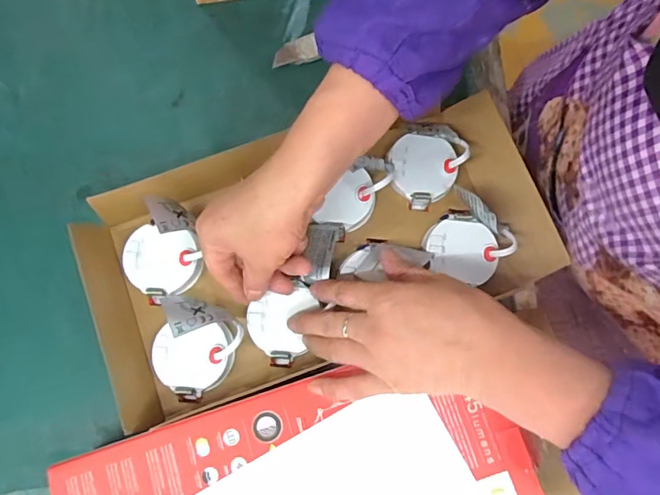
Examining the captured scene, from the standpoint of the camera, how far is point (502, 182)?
16.45 inches

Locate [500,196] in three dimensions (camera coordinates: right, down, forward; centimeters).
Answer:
(14.8, -4.4, 41.6)

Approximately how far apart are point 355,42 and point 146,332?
0.28 meters

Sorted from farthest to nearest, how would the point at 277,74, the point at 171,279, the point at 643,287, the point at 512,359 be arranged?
1. the point at 277,74
2. the point at 171,279
3. the point at 643,287
4. the point at 512,359

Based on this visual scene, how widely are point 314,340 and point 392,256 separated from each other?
0.09 m

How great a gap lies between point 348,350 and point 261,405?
0.07m

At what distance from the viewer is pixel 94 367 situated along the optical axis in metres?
0.41

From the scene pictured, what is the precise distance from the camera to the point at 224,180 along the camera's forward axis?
0.41 metres

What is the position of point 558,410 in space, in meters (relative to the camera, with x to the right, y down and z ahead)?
(0.123, 0.088, 0.258)

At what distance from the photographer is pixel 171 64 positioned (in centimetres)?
46.5

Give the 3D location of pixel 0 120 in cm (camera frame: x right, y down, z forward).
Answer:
(-30.2, -11.6, 43.7)

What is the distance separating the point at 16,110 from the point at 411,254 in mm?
385

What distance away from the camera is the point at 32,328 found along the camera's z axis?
0.41m

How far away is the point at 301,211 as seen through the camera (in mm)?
294

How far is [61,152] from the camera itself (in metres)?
0.44

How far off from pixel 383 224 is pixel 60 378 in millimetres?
304

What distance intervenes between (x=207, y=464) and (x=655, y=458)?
262 millimetres

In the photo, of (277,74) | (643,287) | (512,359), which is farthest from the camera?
(277,74)

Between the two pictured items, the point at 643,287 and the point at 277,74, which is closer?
the point at 643,287

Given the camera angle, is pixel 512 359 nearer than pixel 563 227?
Yes

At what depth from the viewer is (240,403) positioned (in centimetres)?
33.8

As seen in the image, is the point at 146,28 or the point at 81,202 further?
the point at 146,28

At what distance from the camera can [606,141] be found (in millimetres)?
298
